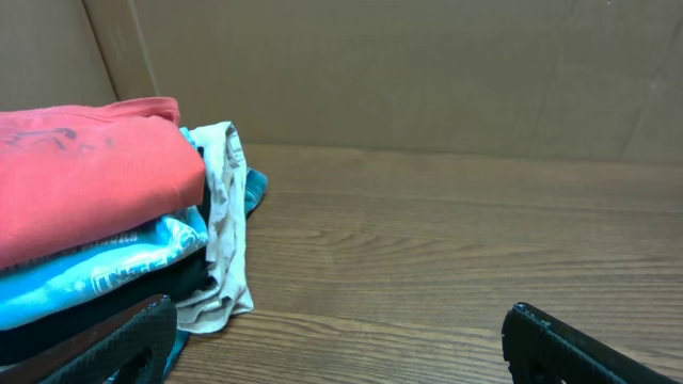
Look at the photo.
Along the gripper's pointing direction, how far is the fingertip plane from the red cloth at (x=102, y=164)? 5.4 inches
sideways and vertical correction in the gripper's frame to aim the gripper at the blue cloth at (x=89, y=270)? left 6.2 inches, then down 2.6 inches
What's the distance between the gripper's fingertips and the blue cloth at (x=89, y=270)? 7.8 inches
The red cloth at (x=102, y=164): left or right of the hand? left
